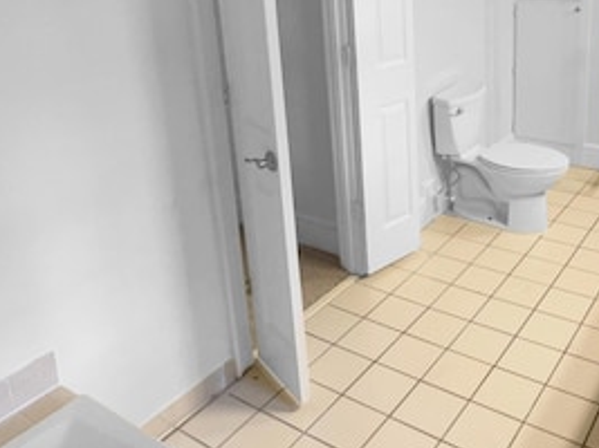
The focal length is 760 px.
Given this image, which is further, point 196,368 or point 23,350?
point 196,368

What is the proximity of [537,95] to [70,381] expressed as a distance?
348cm

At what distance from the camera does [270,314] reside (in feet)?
8.88

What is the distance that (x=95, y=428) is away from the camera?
1834 mm

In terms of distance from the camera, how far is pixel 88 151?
217 centimetres

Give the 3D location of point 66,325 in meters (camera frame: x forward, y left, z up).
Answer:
(2.19, 0.67, -0.30)

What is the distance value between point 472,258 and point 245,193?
1.55 m

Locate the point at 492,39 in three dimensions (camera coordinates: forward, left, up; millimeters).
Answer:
(4447, -1121, 1059)

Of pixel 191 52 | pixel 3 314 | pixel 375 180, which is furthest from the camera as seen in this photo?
pixel 375 180

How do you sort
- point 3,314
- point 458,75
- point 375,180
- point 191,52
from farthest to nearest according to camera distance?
point 458,75 → point 375,180 → point 191,52 → point 3,314

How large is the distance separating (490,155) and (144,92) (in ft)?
7.25

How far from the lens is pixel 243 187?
8.57 feet

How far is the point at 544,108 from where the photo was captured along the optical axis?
469 centimetres

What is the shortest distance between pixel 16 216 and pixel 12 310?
0.82 ft

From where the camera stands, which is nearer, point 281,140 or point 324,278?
point 281,140

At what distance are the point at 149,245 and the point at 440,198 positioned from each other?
7.18 feet

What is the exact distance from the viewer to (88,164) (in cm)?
218

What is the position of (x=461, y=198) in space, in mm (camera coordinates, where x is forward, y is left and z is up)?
(4206, -901, 136)

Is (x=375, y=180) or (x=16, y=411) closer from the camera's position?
(x=16, y=411)

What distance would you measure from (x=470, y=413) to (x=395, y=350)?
0.49 m

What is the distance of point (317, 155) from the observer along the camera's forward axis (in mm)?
3803

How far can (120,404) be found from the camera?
2411mm

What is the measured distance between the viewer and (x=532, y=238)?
3.90 meters
